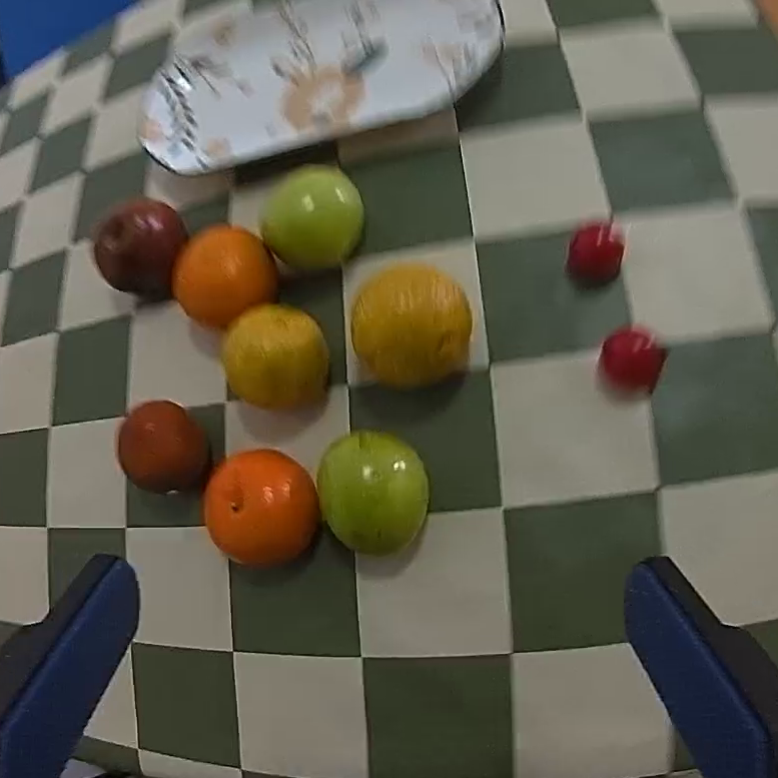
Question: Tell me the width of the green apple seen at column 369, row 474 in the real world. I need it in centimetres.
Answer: 5.3

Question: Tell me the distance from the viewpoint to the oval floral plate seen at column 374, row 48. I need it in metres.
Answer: 0.400

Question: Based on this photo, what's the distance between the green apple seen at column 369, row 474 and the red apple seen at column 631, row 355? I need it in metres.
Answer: 0.140

